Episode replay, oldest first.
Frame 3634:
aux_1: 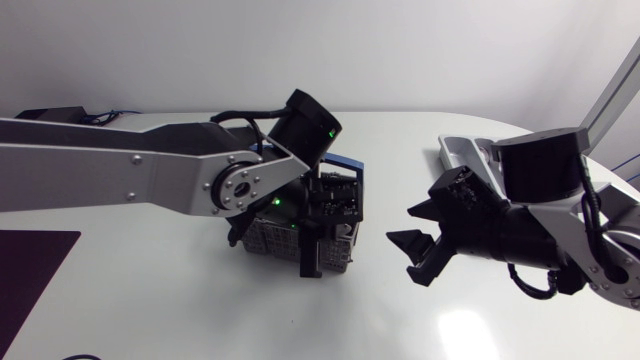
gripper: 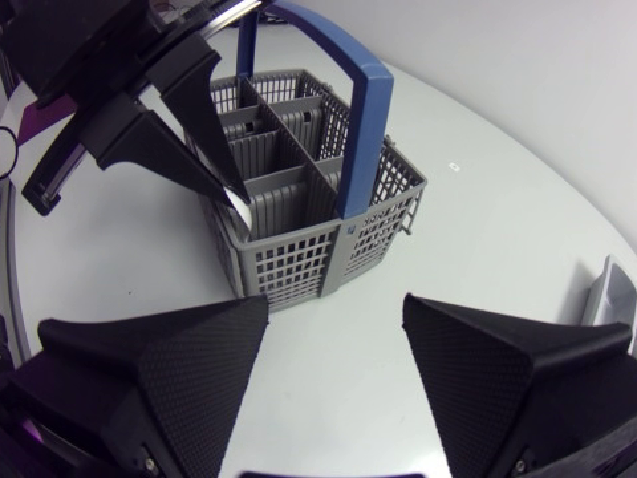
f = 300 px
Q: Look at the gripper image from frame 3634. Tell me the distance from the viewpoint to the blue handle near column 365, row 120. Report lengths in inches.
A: 5.4
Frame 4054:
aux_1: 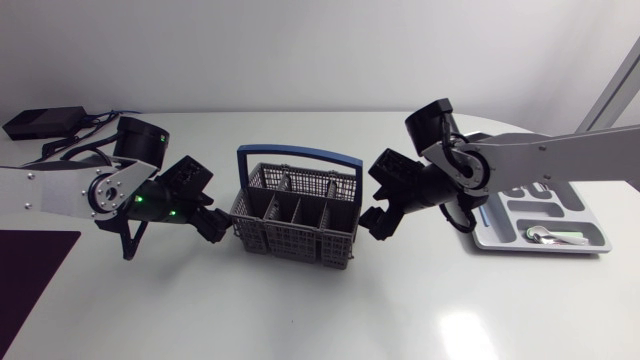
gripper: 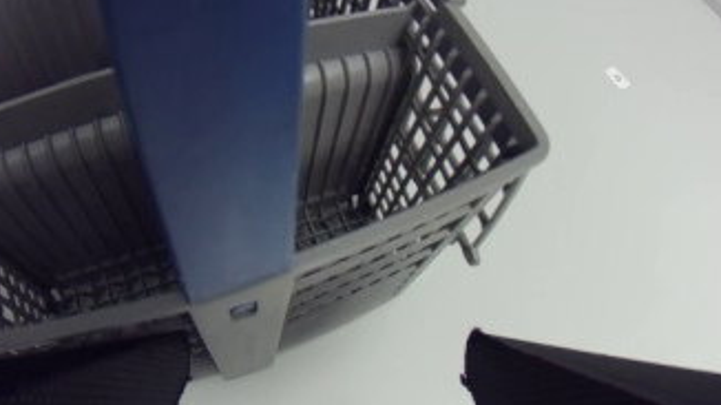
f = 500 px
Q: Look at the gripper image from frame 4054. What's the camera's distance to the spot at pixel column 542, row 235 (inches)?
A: 9.4
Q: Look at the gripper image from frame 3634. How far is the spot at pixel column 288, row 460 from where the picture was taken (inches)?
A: 7.5
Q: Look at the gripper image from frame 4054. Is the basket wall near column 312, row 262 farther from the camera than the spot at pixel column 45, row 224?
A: no
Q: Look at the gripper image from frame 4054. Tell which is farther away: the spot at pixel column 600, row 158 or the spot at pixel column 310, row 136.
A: spot at pixel column 600, row 158
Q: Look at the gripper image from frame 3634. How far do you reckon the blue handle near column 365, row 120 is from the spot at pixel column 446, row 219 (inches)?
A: 10.6
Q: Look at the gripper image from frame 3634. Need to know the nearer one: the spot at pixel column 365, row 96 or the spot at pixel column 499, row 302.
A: spot at pixel column 365, row 96
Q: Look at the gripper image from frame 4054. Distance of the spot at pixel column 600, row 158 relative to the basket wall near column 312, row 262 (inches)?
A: 9.3
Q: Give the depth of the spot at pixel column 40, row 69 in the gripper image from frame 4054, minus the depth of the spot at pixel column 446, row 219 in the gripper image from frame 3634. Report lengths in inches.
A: -8.6
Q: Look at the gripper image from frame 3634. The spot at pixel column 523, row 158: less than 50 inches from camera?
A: yes
